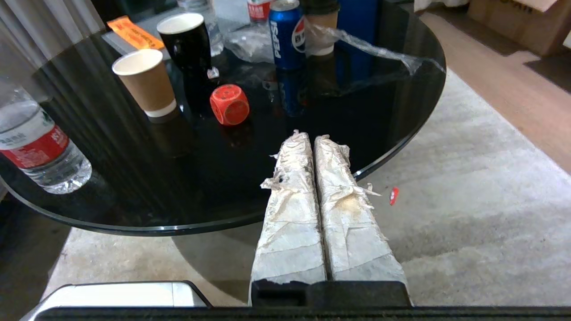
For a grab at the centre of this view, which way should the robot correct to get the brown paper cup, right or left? left
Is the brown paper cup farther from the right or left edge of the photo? right
